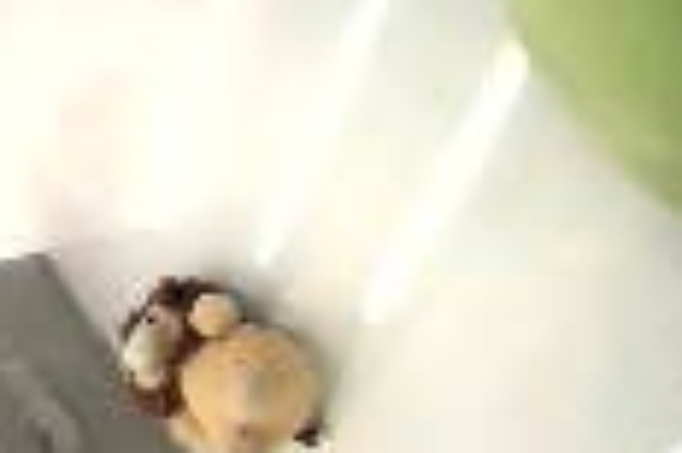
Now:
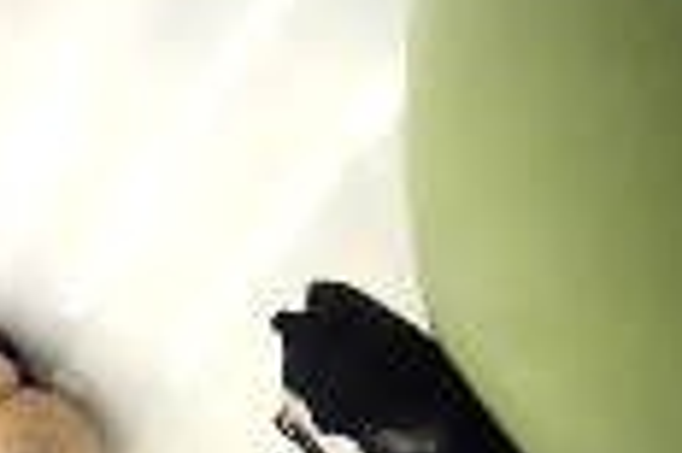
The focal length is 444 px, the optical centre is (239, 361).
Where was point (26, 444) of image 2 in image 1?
[258, 363]
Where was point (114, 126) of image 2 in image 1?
[303, 84]
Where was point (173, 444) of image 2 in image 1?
[384, 366]
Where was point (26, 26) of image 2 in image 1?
[202, 15]
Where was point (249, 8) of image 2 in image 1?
out of view
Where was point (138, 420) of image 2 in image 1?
[349, 348]
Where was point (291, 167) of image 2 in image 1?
[469, 91]
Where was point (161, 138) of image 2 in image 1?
[348, 86]
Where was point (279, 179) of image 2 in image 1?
[460, 103]
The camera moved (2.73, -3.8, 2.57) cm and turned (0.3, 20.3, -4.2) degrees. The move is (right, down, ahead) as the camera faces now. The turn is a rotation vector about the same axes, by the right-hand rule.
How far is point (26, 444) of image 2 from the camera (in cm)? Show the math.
Match in image 1: (258, 363)
Lens distortion: too large to triangulate
Estimated depth ≈ 19.2 cm
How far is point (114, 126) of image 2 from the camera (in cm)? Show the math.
Match in image 1: (303, 84)
Lens distortion: too large to triangulate
Estimated depth ≈ 19.1 cm
